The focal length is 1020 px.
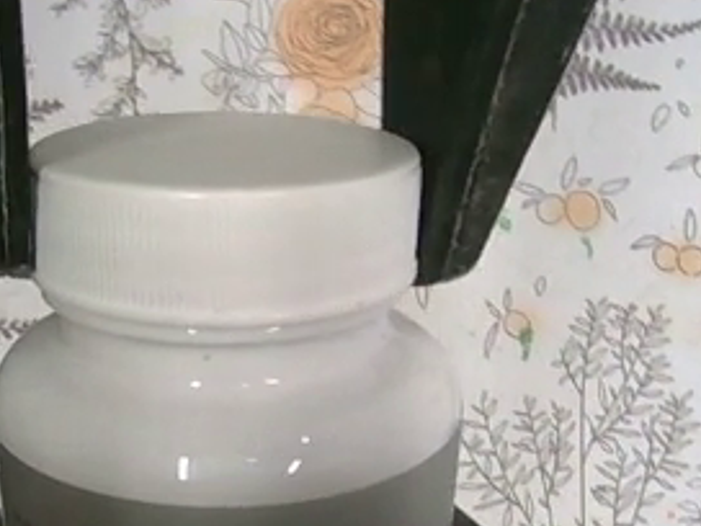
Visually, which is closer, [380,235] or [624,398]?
[380,235]

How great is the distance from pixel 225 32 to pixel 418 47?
0.241m

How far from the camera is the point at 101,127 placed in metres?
0.107

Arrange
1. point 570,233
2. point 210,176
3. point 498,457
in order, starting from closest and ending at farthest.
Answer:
point 210,176 < point 498,457 < point 570,233

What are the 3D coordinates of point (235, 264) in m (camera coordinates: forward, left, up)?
(0.087, 0.010, 0.000)

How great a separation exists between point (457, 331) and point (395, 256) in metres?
0.221

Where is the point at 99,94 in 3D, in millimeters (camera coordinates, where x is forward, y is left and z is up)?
(330, 82, 54)

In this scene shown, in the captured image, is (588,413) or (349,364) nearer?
(349,364)

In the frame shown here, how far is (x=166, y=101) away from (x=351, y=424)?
255mm

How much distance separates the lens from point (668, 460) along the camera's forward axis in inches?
12.05

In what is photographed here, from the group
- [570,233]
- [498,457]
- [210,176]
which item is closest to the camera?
[210,176]

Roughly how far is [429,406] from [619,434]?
22.3 cm

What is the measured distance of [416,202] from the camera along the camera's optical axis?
100 mm

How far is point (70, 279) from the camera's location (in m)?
0.091

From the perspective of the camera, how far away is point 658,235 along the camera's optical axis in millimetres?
328

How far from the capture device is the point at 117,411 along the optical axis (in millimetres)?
90

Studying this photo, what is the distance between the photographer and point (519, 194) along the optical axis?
329mm

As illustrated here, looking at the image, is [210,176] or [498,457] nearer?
[210,176]

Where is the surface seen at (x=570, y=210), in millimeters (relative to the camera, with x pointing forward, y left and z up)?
(329, -68, 16)

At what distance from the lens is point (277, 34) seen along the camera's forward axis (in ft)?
1.117

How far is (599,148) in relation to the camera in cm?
33.6
